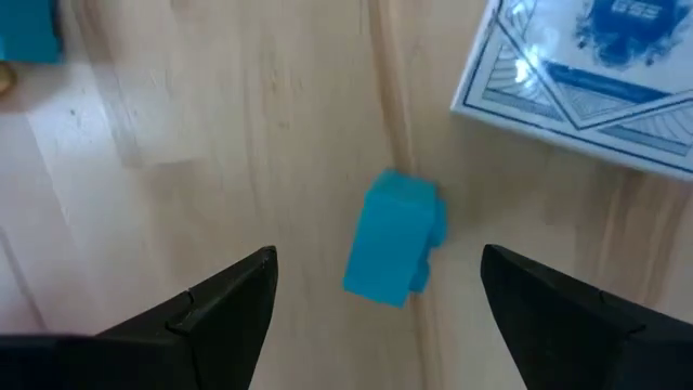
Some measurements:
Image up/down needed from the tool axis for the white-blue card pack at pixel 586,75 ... Up
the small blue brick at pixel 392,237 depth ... 9.8 centimeters
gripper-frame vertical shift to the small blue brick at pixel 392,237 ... Up by 1.2 centimeters
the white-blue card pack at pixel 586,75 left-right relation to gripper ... Right
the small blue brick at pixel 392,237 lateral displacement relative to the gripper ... Right by 0.2 centimeters
